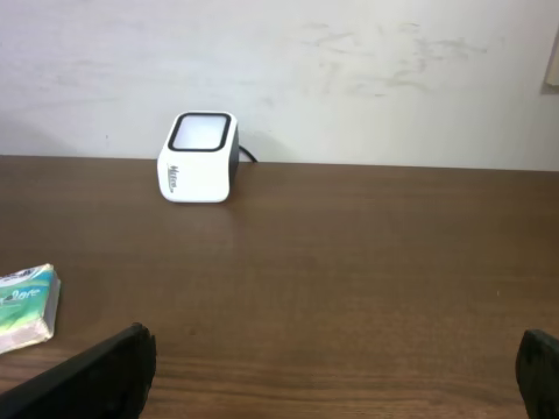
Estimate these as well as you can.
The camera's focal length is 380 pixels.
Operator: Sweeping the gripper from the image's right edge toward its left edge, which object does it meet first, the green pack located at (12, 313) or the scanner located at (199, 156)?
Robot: The scanner
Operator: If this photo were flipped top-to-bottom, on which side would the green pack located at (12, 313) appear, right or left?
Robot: Left
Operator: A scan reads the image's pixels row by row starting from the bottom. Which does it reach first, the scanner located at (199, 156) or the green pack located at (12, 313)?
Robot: The green pack
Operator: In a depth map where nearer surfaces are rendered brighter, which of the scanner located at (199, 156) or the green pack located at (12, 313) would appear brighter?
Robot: The green pack
